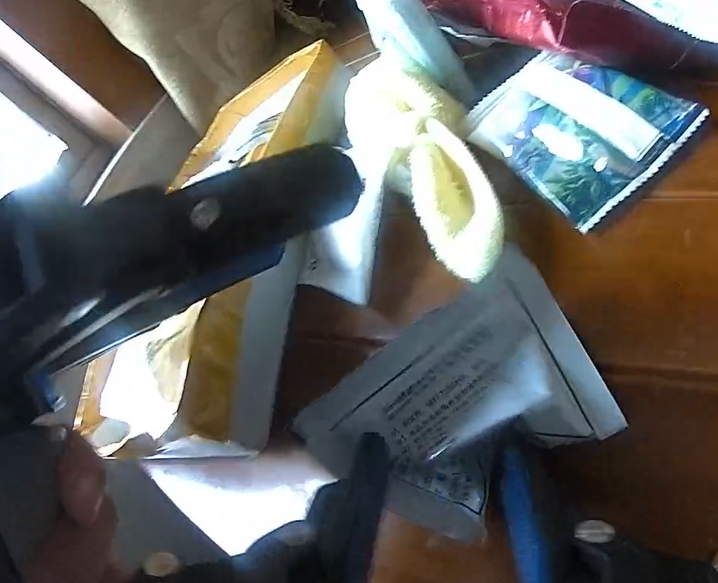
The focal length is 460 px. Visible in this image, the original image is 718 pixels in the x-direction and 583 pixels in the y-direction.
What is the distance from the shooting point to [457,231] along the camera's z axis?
150 mm

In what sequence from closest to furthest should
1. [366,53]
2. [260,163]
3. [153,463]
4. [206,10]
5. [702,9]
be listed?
[260,163] < [702,9] < [153,463] < [366,53] < [206,10]

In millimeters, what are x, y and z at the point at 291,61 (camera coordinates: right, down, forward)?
(-61, -183, 331)

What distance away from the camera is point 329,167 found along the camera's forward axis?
101mm

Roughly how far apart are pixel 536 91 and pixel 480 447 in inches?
5.68

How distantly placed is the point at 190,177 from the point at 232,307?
0.856 ft

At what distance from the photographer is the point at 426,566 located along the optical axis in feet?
0.392

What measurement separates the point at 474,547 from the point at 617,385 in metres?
0.063

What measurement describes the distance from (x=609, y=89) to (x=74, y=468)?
224mm

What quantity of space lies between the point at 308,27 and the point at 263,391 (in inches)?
19.21

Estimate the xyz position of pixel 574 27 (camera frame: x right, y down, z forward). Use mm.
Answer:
(66, -90, 120)

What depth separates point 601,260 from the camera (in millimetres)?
131

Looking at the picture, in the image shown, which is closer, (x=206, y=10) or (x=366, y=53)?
(x=366, y=53)

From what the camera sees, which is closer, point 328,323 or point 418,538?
point 418,538

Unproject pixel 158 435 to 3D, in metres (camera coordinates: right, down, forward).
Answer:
(-0.084, 0.056, 0.167)

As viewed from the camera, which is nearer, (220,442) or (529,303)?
(529,303)

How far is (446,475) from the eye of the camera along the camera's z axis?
11.2 centimetres

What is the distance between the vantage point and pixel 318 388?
18.6 centimetres

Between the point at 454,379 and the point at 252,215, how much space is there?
6.4 cm

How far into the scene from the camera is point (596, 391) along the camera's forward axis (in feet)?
0.344

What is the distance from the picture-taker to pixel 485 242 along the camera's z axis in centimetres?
14.1

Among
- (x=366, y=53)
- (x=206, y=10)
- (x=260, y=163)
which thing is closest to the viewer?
(x=260, y=163)

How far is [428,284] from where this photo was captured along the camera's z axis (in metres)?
0.174
